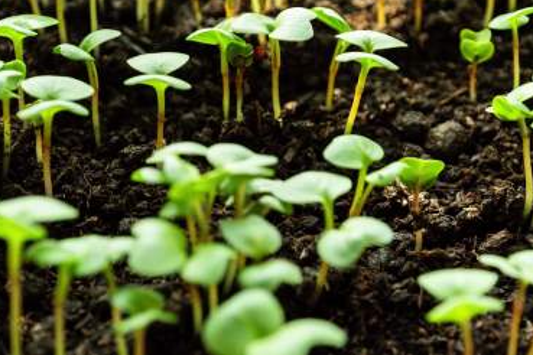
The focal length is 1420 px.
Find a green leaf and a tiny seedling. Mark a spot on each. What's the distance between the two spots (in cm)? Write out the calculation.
Green leaf: pixel (252, 235), depth ≈ 34.6 cm
Tiny seedling: pixel (49, 107), depth ≈ 36.7 cm
Offset in the image plane ≈ 6.0 cm
Depth offset = 36.7 - 34.6 = 2.1 cm
Distance = sqrt(offset in the image plane^2 + depth offset^2) = sqrt(6.0^2 + 2.1^2) = 6.4 cm
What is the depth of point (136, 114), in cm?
45.5
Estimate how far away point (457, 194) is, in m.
0.426
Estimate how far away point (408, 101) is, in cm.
46.6
